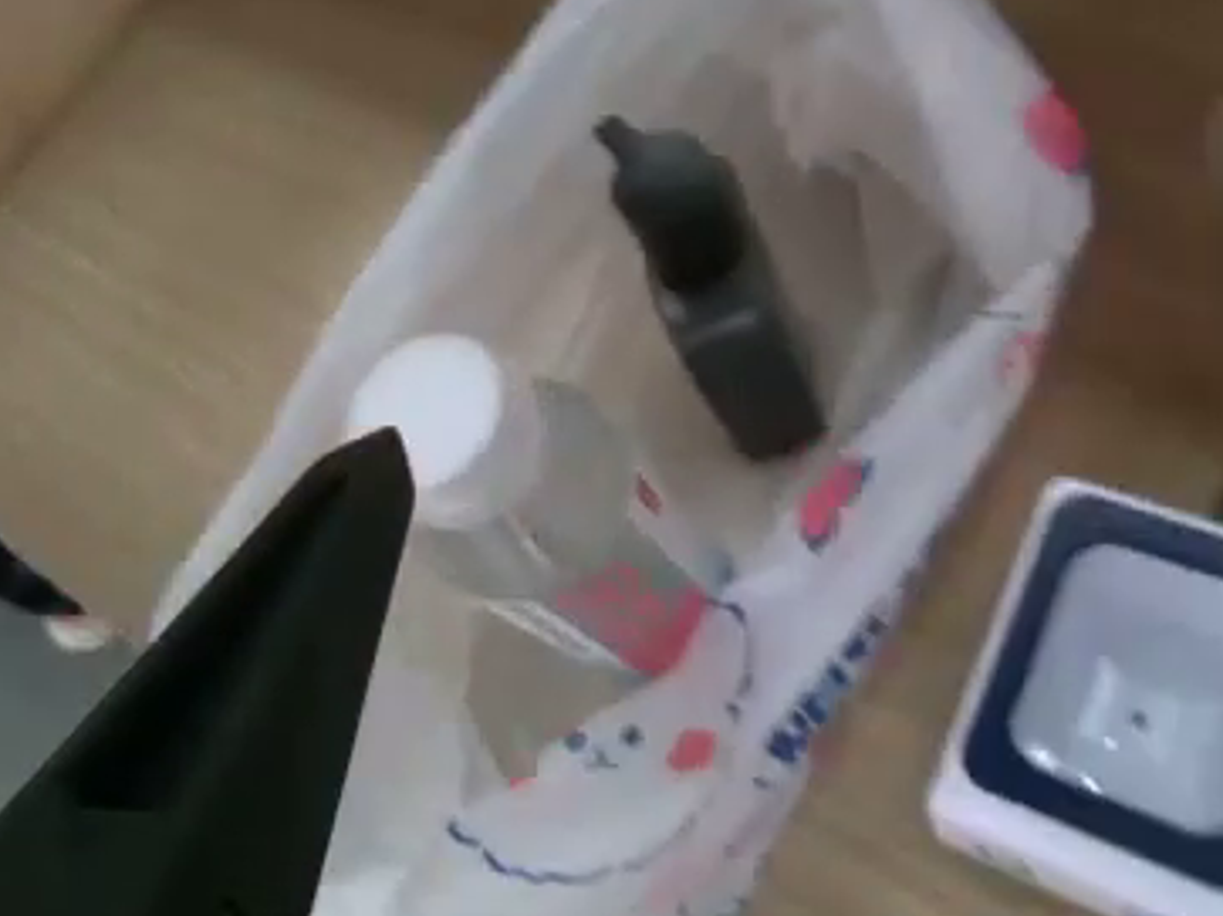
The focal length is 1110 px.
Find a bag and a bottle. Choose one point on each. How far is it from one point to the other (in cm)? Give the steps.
Bag: pixel (788, 32), depth ~ 35.8 cm
Bottle: pixel (555, 535), depth ~ 25.8 cm
Gap in the image plane ~ 17.3 cm
Depth gap = 35.8 - 25.8 = 10.0 cm
Total distance = sqrt(gap in the image plane**2 + depth gap**2) = sqrt(17.3**2 + 10.0**2) = 20.0 cm
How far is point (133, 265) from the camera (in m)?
0.53
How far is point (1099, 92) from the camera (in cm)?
43.4
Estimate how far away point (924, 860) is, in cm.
35.3
